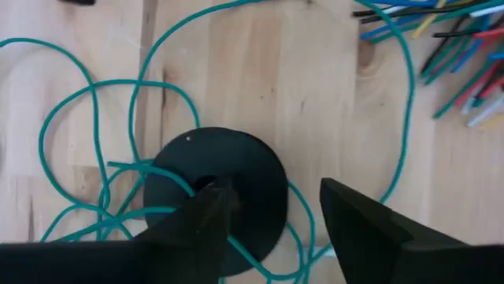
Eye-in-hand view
Looking at the image, how far left or right of the fingertips is the small black spool at pixel column 213, row 153? Use a full sentence.
Measured left/right from the fingertips, the small black spool at pixel column 213, row 153 sits 3.2cm to the left.

the depth at the small black spool at pixel column 213, row 153? Use a full sentence.
From the lens, the small black spool at pixel column 213, row 153 is about 13.4cm away.

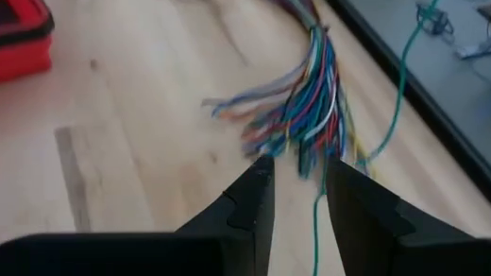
Looking at the image, how far left or right of the fingertips is the red tray at pixel column 10, row 15? Use a full sentence.
Measured left/right from the fingertips, the red tray at pixel column 10, row 15 sits 23.3cm to the left.

the depth at the red tray at pixel column 10, row 15? Use a full sentence.
From the lens, the red tray at pixel column 10, row 15 is about 25.6cm away.

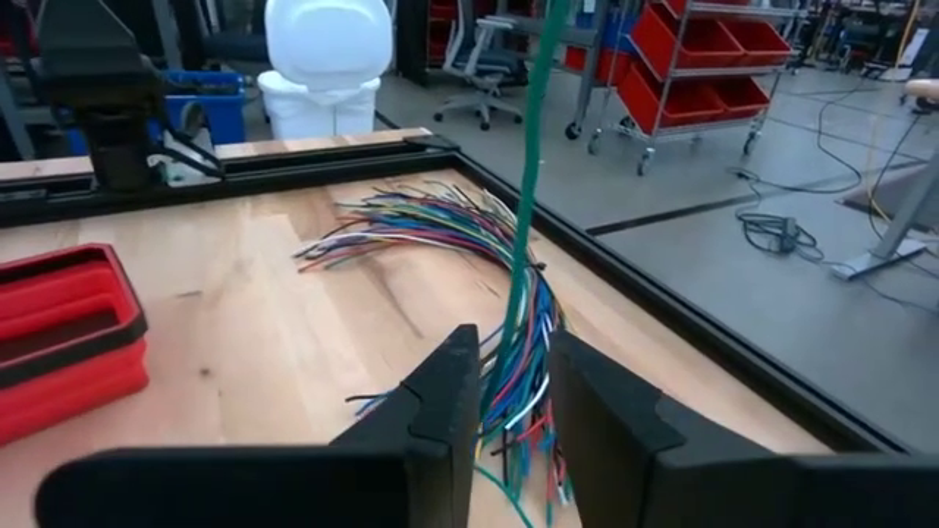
Looking at the image, how far left or right of the fingertips is the red tray at pixel column 74, row 323? Use a full sentence.
Measured left/right from the fingertips, the red tray at pixel column 74, row 323 sits 28.0cm to the left.

the depth at the red tray at pixel column 74, row 323? Use a full sentence.
From the lens, the red tray at pixel column 74, row 323 is about 31.8cm away.

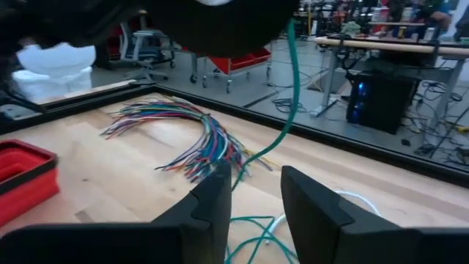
Looking at the image, how far left or right of the fingertips is the red box at pixel column 18, row 200? Use a full sentence.
Measured left/right from the fingertips, the red box at pixel column 18, row 200 sits 26.1cm to the left.

the depth at the red box at pixel column 18, row 200? Use a full sentence.
From the lens, the red box at pixel column 18, row 200 is about 27.1cm away.

